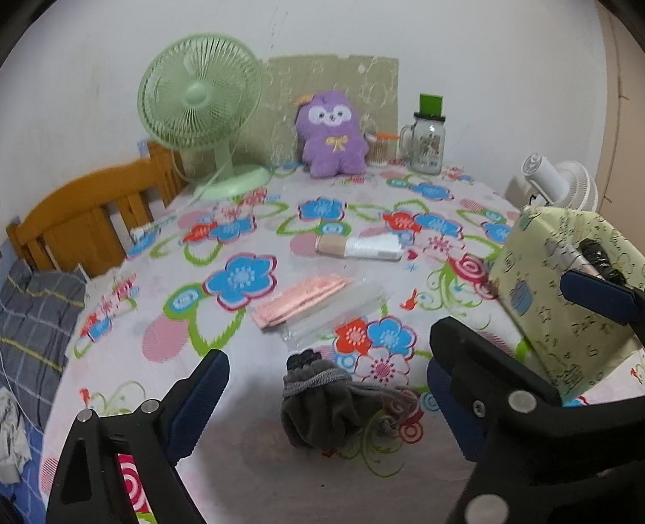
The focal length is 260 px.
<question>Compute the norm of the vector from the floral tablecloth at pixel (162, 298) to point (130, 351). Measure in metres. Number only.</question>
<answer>0.076</answer>
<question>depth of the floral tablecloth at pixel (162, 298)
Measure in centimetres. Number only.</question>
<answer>25.7</answer>
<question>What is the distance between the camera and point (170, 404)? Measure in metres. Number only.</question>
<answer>0.064</answer>
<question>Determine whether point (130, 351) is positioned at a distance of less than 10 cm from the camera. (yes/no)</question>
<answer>no</answer>
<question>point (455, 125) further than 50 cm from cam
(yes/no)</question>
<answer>yes</answer>
